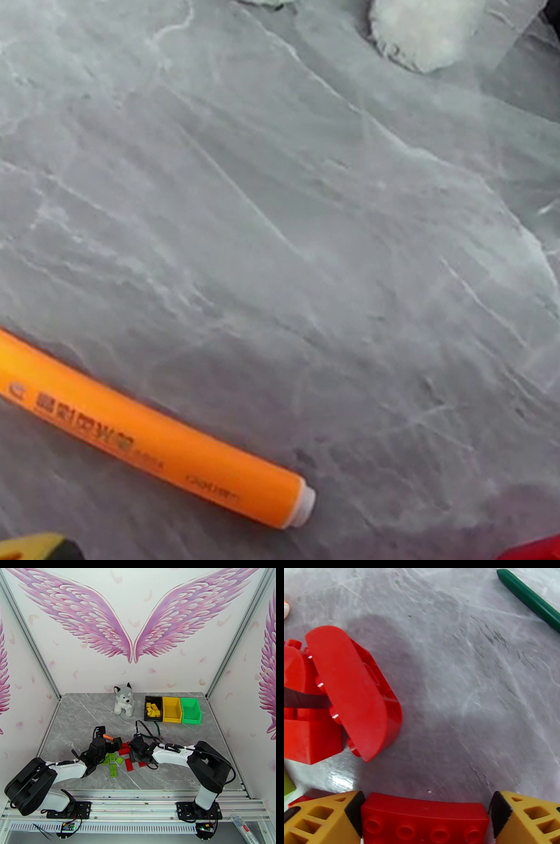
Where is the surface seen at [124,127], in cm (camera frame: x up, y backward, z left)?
(5.2, -21.8, 5.5)

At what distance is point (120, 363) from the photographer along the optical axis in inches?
6.98

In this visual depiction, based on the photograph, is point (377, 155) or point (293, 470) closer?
point (293, 470)

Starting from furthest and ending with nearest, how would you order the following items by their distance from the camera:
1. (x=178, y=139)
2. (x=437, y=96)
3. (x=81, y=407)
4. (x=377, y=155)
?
(x=437, y=96)
(x=377, y=155)
(x=178, y=139)
(x=81, y=407)

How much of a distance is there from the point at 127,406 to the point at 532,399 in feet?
0.461

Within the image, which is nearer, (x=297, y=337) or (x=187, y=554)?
(x=187, y=554)

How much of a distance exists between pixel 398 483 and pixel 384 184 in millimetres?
113

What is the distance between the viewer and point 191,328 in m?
0.190

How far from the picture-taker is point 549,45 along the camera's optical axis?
0.353 m

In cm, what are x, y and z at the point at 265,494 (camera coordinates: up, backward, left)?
(-5.4, -15.8, 0.5)

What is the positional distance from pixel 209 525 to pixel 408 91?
203 mm

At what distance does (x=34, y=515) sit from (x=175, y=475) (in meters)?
0.040

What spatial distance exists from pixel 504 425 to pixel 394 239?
0.253 feet

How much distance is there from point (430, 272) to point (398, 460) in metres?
0.072

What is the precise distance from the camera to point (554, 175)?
286 mm

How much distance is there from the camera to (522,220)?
0.857ft

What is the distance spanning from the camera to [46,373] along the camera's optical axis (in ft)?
0.511

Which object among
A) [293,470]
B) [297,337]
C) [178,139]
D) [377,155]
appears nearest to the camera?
[293,470]

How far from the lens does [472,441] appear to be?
201 millimetres

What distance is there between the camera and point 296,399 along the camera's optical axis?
18.9cm

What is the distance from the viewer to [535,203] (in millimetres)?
270

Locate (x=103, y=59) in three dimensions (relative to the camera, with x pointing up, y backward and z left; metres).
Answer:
(0.082, -0.229, 0.069)

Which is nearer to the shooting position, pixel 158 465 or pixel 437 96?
pixel 158 465
